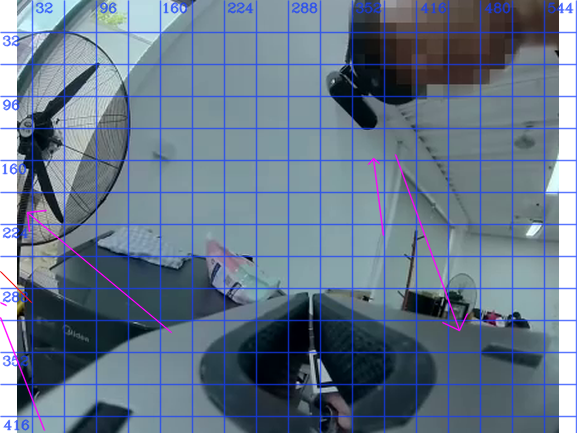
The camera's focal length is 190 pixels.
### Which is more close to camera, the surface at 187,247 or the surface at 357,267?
The surface at 187,247.

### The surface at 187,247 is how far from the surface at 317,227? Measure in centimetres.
92 centimetres.

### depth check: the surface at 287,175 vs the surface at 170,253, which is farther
The surface at 287,175.

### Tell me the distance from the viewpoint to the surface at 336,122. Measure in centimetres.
147 centimetres.

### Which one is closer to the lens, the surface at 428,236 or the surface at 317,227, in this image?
The surface at 317,227.

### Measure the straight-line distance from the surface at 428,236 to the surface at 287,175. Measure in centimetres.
290 centimetres.

